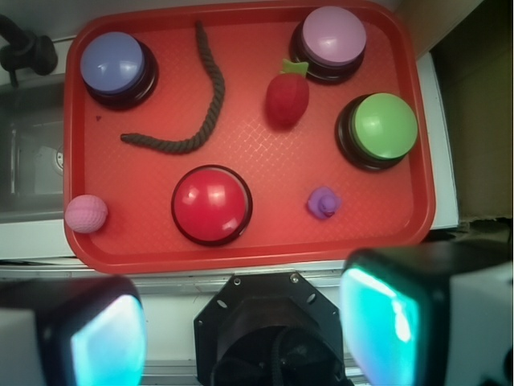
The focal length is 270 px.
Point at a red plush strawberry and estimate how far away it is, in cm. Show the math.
Pixel: (287, 98)
Edges: (286, 74), (286, 129)
Size in pixels = 129 - 74 = 55 px
Real size: about 5.8 cm
Depth = focal length * real size / size in pixels = 270 * 5.8 / 55 = 28.5 cm
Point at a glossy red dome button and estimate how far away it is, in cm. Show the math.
Pixel: (211, 203)
Edges: (171, 205), (251, 205)
Size in pixels = 251 - 171 = 80 px
Real size: about 7.9 cm
Depth = focal length * real size / size in pixels = 270 * 7.9 / 80 = 26.7 cm
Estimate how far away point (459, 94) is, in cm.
28.5
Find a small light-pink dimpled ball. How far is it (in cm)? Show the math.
Pixel: (86, 213)
Edges: (64, 214), (107, 214)
Size in pixels = 107 - 64 = 43 px
Real size: about 4.1 cm
Depth = focal length * real size / size in pixels = 270 * 4.1 / 43 = 25.7 cm
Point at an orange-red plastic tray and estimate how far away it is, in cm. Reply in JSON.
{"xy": [264, 249], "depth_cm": 27.8}
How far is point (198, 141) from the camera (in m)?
0.288
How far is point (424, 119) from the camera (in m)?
0.282
